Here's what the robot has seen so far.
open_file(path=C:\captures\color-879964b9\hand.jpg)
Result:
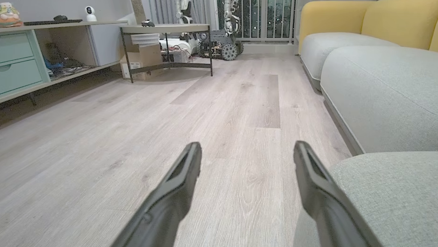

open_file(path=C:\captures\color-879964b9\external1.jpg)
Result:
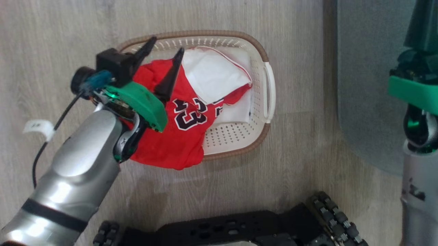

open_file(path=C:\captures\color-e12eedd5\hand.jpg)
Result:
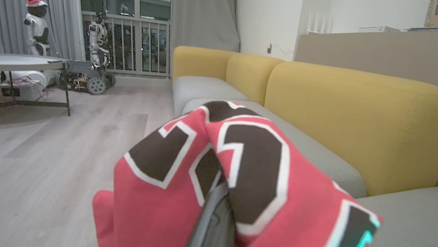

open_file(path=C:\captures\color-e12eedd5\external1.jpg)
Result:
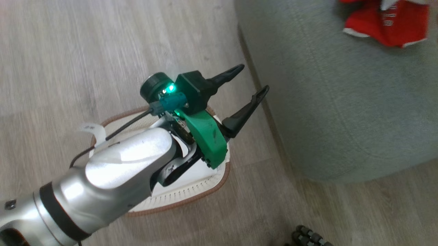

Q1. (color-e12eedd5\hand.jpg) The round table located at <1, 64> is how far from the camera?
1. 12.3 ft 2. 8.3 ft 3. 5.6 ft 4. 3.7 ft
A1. 3

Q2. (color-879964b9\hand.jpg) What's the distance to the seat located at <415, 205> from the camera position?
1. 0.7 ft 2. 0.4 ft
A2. 1

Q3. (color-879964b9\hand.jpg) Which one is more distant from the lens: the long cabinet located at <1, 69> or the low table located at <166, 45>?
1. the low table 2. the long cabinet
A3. 1

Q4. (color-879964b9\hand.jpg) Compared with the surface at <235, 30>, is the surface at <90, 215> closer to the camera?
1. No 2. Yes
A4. 2

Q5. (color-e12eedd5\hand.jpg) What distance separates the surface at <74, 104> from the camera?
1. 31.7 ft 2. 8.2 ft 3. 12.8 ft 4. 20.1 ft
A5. 2

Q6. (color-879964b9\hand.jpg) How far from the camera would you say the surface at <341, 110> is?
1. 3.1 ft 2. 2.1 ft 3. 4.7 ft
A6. 1

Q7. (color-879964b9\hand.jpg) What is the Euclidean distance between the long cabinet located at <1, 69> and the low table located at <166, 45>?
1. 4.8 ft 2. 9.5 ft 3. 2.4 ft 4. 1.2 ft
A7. 1

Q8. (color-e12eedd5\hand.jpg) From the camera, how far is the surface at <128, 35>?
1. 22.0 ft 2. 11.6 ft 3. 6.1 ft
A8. 2

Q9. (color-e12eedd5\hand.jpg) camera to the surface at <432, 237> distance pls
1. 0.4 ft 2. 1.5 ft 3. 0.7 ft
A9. 2

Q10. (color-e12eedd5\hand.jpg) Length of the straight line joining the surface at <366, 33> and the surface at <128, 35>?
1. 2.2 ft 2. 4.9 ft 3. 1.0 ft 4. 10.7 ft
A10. 4

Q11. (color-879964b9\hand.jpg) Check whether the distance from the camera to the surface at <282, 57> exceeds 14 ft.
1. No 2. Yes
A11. 1

